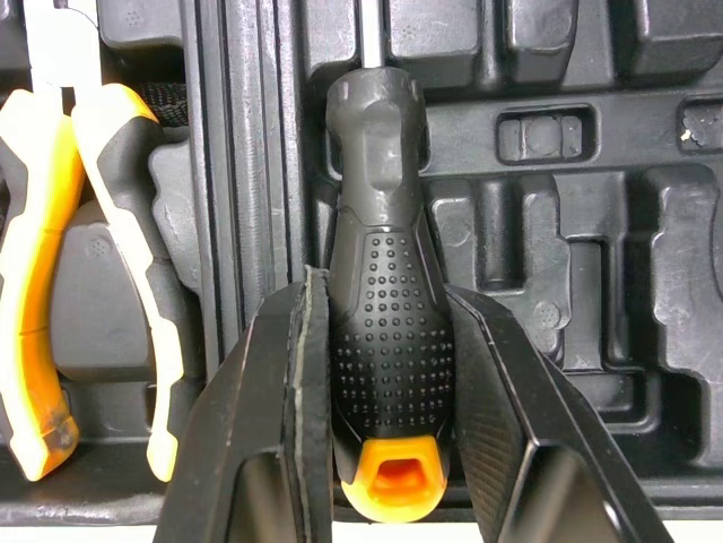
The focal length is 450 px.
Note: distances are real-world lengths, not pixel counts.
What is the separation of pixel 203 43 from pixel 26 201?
0.199 feet

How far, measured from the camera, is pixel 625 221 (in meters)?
0.110

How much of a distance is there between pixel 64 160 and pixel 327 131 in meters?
0.066

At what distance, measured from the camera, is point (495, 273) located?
0.359 ft

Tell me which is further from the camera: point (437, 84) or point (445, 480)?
point (437, 84)

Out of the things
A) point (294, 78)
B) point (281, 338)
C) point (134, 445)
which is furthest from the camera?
point (134, 445)

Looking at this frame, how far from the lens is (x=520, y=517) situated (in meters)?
0.061

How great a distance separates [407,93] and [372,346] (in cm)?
5.3

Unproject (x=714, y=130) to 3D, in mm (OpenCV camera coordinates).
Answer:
(89, -34, 110)

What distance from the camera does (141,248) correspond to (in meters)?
0.111

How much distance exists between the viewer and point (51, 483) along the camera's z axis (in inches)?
4.57

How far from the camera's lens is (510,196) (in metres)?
0.112

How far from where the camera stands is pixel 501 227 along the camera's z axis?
10.9 cm

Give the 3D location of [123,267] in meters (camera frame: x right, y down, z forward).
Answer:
(-0.062, 0.000, 0.118)

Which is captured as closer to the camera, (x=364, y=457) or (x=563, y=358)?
(x=364, y=457)

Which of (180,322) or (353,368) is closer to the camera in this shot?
(353,368)

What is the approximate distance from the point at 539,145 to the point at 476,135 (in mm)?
17

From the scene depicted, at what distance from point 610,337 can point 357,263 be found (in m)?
0.074

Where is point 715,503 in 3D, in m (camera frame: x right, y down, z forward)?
(0.085, 0.056, 0.104)

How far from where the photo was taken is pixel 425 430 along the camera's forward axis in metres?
0.080

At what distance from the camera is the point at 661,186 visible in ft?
0.347

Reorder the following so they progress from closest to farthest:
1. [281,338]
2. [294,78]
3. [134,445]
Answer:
[281,338]
[294,78]
[134,445]

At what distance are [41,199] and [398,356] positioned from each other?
0.099 meters
